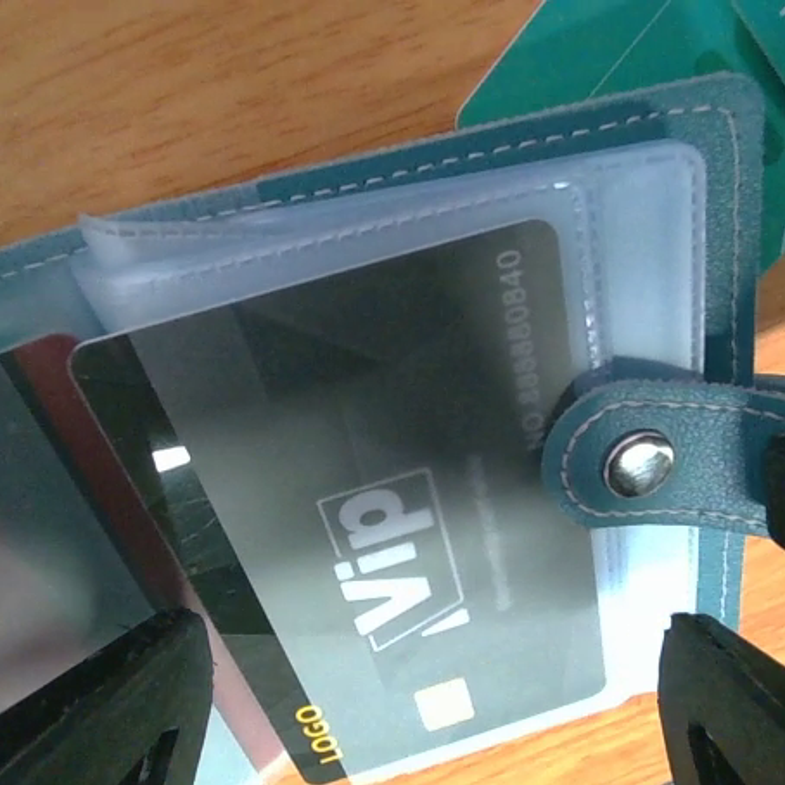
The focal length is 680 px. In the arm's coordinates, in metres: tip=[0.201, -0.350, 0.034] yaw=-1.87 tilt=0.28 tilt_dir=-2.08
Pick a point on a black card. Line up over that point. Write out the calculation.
Black card: at (357, 414)
Going straight down, the gripper lands at: (425, 621)
Error right in the picture: about -0.008 m
Error up in the picture: about 0.037 m
Picture right, in the arm's axes = (cos(yaw), sin(yaw)) = (cos(-1.87), sin(-1.87)) = (-0.295, -0.956)
Picture up, in the arm's axes = (-sin(yaw), cos(yaw)) = (0.956, -0.295)
Move = error right * picture right + error up * picture up = -0.008 * (-0.295, -0.956) + 0.037 * (0.956, -0.295) = (0.038, -0.003) m
Goal = tip + move = (0.201, -0.350) + (0.038, -0.003) = (0.239, -0.353) m
Distance to move = sqrt(0.038^2 + (-0.003)^2) = 0.038 m
Lined up already (within 0.02 m)? 0.038 >= 0.02, so no
